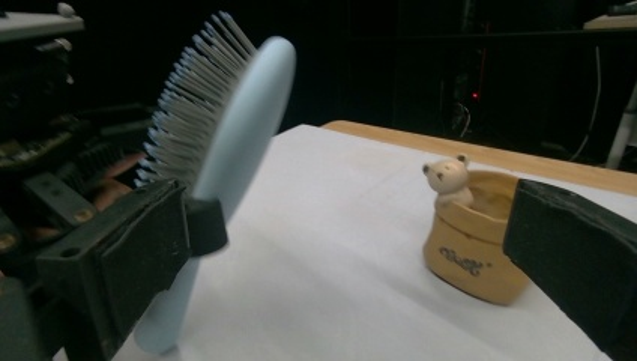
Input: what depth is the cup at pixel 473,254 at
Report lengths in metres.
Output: 0.230
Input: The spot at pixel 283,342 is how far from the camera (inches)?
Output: 9.4
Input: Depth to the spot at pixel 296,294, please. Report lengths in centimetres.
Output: 27.7
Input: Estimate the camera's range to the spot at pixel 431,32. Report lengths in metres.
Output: 1.501
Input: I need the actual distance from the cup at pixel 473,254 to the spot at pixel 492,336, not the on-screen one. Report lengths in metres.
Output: 0.055
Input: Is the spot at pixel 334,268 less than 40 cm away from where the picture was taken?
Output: Yes
